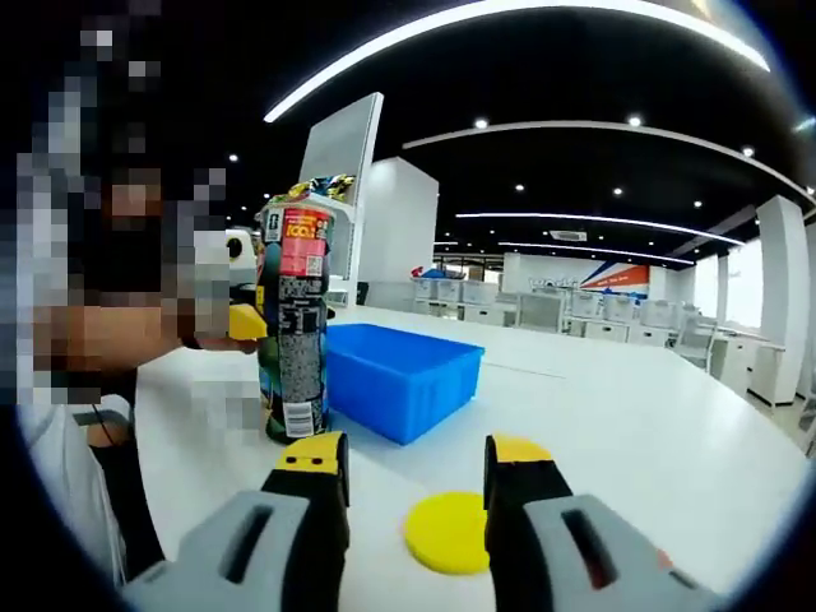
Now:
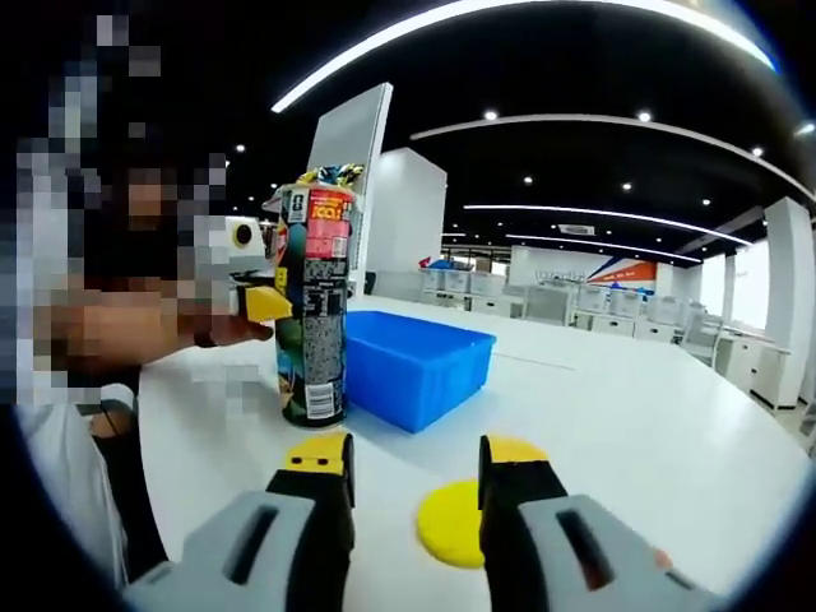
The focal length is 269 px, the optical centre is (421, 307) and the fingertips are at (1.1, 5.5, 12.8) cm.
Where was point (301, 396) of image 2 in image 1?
[280, 414]
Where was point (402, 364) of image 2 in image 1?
[389, 377]
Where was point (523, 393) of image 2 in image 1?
[515, 402]
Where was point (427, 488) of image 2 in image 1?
[417, 499]
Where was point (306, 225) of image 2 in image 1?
[281, 243]
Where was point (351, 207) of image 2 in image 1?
[327, 224]
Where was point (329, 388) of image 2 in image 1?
[307, 407]
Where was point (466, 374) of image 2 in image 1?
[455, 385]
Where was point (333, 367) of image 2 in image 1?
[311, 386]
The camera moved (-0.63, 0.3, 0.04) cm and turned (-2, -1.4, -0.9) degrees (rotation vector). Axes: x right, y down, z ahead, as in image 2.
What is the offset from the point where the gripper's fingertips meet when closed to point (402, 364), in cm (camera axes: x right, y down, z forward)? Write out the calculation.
In image 1: (389, 377)
Lens distortion: small
Without the rotation = (389, 377) rotated by (2, 1.4, 0.9) degrees = (395, 366)
Disparity in x = 395 - 402 = -7 px, too small to triangulate
Depth ≈ 23.8 cm
Right of the camera = (x - centre x) · depth / focal length = (402 - 421) · 23.8 / 269 = -1.7 cm
Down from the camera = (y - centre y) · depth / focal length = (364 - 307) · 23.8 / 269 = 5.0 cm
From the fingertips = (right, down, depth) - fingertips = (-1.7, 5.0, 23.8) - (1.1, 5.5, 12.8) = (-2.8, -0.5, 11.0) cm
Between the fingers? no
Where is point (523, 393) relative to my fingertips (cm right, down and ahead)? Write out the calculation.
In image 1: (515, 402)
Lens distortion: small
Without the rotation = (515, 402) rotated by (2, 1.4, 0.9) degrees = (520, 394)
Disparity in x = 520 - 523 = -3 px, too small to triangulate
Depth ≈ 33.6 cm
Right of the camera ≈ 13.9 cm
Down from the camera ≈ 11.8 cm
From the fingertips = (right, down, depth) - fingertips = (13.9, 11.8, 33.6) - (1.1, 5.5, 12.8) = (12.8, 6.3, 20.8) cm
Between the fingers? no
